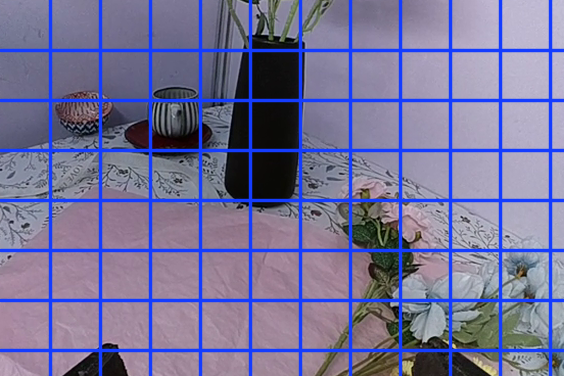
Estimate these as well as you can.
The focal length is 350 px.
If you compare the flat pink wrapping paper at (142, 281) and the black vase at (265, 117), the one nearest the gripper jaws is the flat pink wrapping paper.
